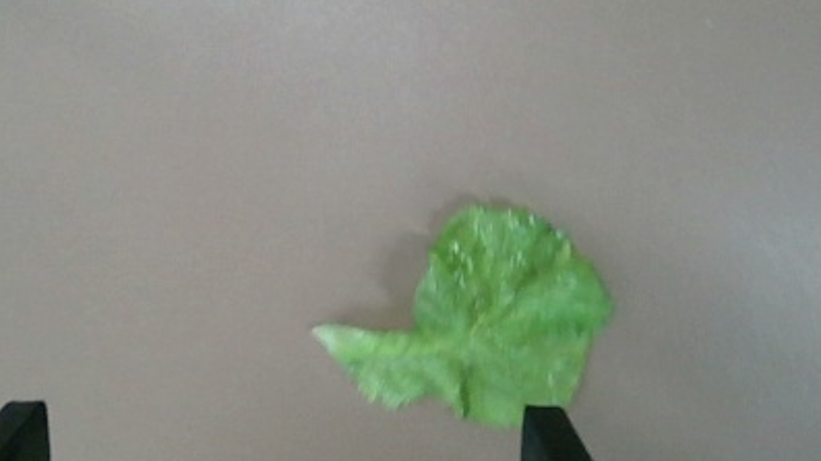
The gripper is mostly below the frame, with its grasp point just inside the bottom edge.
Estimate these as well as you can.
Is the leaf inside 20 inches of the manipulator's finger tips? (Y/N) Y
